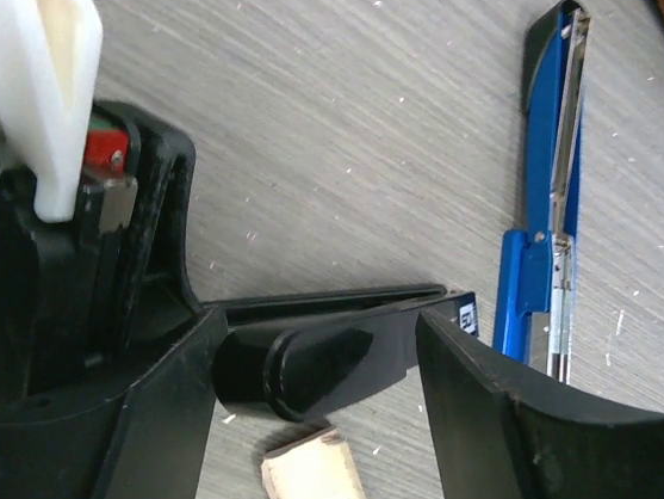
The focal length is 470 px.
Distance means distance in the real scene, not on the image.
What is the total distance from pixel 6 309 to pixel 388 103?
220 mm

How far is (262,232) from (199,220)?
30 mm

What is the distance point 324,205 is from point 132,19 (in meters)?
0.123

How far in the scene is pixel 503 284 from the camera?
272 mm

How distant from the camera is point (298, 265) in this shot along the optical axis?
233mm

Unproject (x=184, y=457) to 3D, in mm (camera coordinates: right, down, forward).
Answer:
(-36, 50, 110)

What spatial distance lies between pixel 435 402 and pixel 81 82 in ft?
0.366

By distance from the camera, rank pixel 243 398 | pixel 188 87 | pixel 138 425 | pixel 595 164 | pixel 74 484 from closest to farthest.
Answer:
pixel 74 484 → pixel 138 425 → pixel 243 398 → pixel 188 87 → pixel 595 164

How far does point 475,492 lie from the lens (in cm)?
9.6

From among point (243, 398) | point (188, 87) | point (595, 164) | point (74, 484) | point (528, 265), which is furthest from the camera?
point (595, 164)

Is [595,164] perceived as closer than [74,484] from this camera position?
No

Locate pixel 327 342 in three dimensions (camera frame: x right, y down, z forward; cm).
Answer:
(-0.1, 2.6, 13.1)

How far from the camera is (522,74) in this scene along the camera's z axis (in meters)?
0.294

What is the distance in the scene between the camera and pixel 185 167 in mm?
95

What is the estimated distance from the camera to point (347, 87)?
250 millimetres

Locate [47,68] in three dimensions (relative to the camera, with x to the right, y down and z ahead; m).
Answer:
(-0.042, -0.026, 0.068)

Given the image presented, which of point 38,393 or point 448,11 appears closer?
point 38,393

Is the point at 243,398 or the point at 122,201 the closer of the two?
the point at 122,201

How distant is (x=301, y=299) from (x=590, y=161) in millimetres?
219

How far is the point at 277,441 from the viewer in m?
0.222

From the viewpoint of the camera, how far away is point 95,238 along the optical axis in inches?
3.05

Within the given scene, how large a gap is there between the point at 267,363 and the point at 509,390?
61 millimetres

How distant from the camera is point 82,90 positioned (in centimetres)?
7.2
